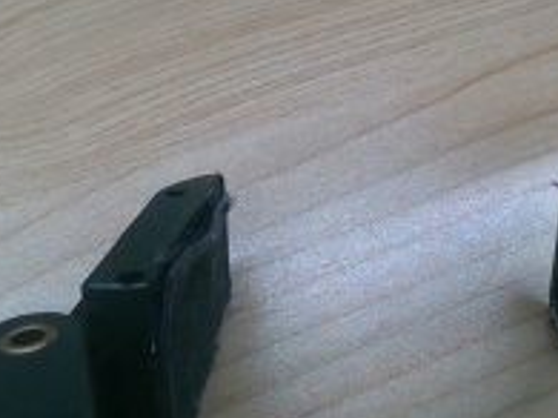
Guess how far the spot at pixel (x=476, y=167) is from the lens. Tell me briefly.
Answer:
Roughly 120 mm.
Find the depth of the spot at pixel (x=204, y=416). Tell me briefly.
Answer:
Estimated at 100 mm.
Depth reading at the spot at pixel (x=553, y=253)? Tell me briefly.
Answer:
Somewhere near 110 mm.
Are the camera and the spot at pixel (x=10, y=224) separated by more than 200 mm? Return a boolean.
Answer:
false
